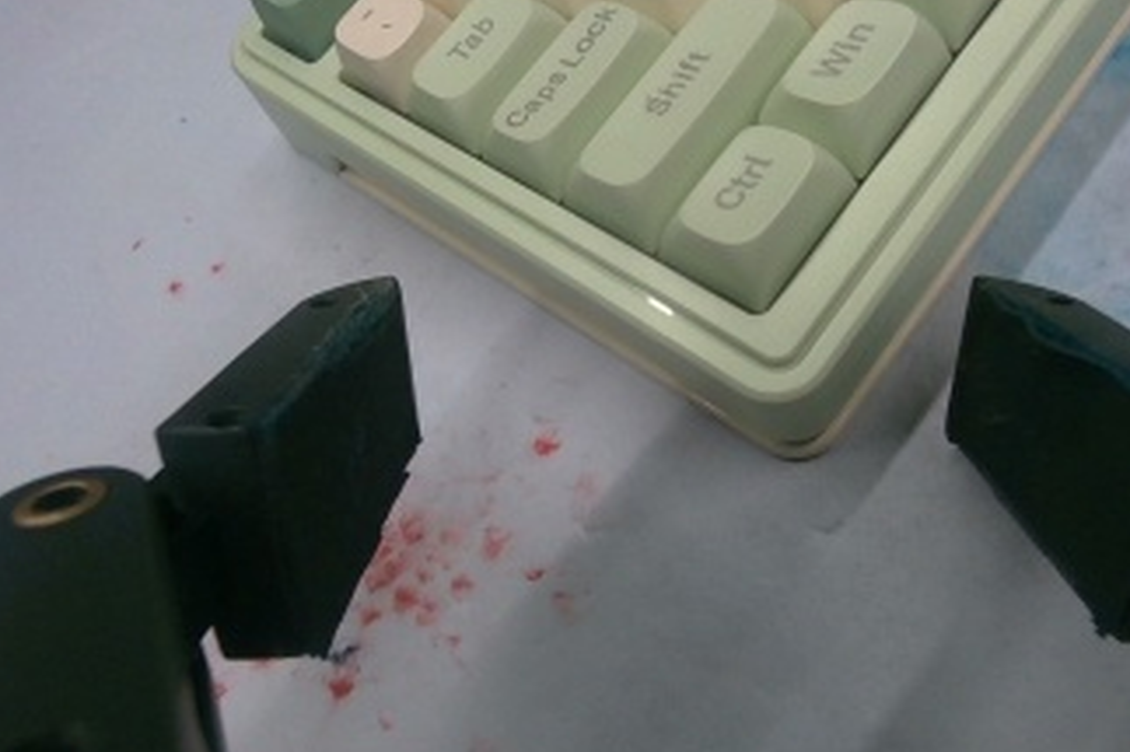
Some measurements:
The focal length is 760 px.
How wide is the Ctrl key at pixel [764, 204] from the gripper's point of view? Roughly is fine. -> About 0.02 metres.
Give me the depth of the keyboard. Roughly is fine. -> About 0.11 metres.
